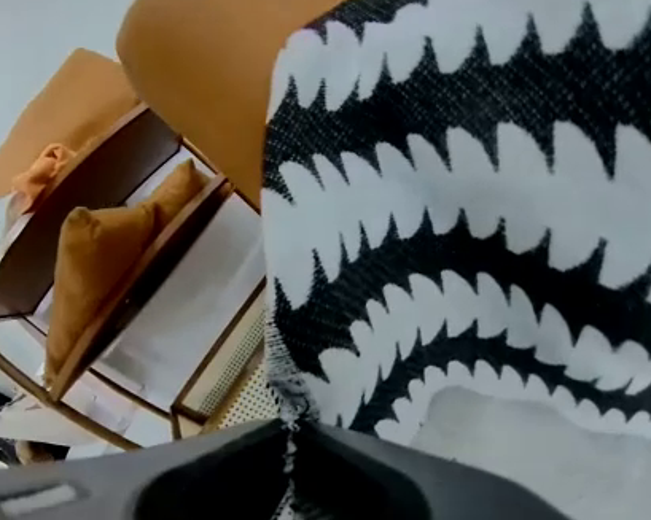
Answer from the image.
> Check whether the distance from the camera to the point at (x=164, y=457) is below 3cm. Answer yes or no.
no
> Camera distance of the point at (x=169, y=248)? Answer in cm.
36.7cm
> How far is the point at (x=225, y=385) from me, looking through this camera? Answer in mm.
639mm
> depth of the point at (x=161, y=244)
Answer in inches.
14.0in
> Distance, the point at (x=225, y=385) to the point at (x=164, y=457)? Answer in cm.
72.6cm
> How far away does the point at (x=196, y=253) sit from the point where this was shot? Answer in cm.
71.0cm
